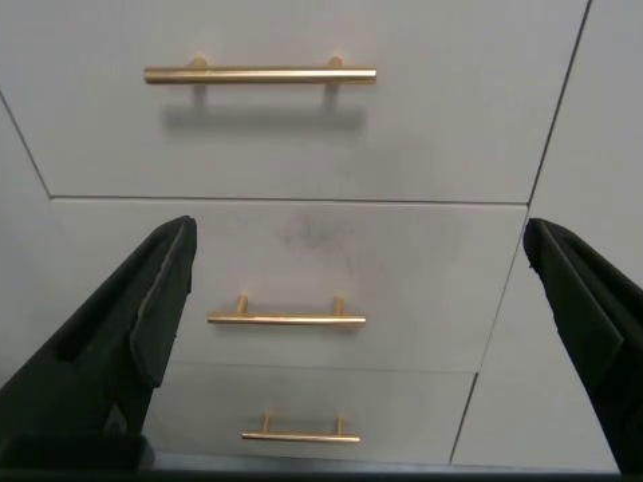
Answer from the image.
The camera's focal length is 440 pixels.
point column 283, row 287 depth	416 mm.
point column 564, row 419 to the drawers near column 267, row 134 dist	515 mm.
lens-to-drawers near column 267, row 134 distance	320 mm.
